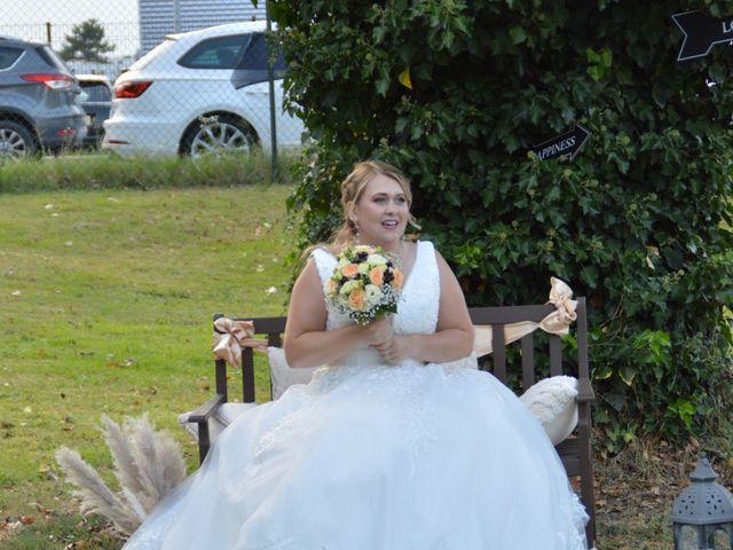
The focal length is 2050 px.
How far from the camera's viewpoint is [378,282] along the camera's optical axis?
22.4ft

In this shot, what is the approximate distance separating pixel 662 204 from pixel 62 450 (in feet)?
9.65

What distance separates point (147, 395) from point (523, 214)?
10.3 feet

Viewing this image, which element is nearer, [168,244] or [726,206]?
[726,206]

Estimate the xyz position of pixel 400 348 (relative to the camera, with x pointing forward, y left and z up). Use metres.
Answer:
(7.29, -0.12, -0.26)

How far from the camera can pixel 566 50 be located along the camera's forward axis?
29.1 feet

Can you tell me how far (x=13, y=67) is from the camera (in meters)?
20.4

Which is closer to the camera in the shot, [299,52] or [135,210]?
[299,52]

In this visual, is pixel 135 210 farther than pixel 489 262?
Yes

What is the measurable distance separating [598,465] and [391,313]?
229 cm

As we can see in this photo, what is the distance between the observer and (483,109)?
890cm

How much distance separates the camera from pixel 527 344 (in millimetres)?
8209

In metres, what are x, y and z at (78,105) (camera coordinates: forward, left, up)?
(21.40, 3.01, 1.77)

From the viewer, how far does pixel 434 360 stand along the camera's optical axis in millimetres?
7397

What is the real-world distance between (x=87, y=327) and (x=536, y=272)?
182 inches

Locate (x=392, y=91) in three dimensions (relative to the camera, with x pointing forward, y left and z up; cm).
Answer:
(905, -11, 81)

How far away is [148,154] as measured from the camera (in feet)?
62.1

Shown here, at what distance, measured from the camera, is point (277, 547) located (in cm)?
626

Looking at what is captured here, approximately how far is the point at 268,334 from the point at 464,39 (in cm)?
144

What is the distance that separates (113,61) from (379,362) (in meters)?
24.5

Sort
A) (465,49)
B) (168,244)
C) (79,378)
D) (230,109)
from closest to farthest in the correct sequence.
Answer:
(465,49) < (79,378) < (168,244) < (230,109)

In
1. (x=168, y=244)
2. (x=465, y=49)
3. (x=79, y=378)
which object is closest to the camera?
(x=465, y=49)

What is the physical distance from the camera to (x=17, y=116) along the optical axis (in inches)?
799
